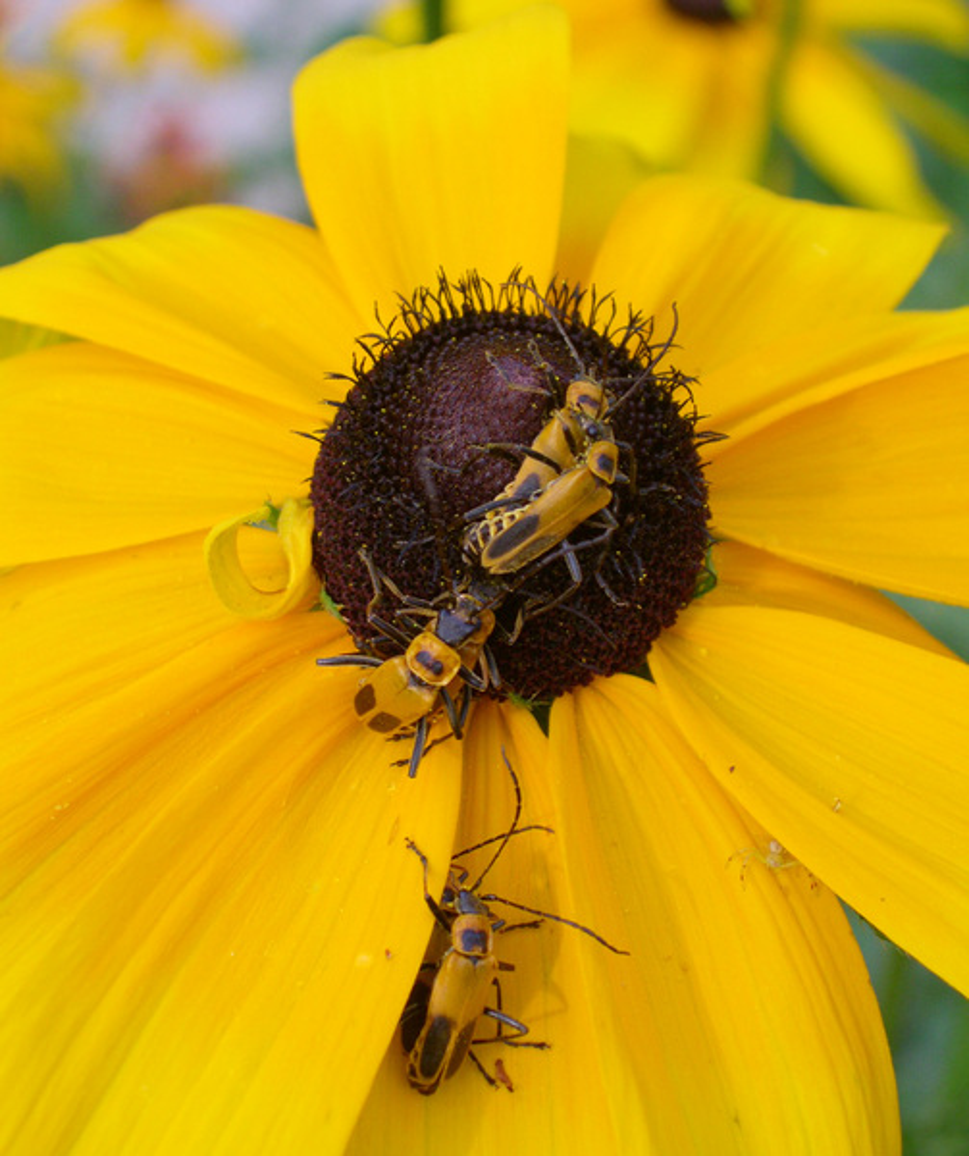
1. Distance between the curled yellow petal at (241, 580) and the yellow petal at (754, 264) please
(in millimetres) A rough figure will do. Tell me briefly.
About 41mm apart.
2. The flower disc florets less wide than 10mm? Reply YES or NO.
NO
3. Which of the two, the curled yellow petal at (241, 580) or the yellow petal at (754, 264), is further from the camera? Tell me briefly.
The yellow petal lies farther out.
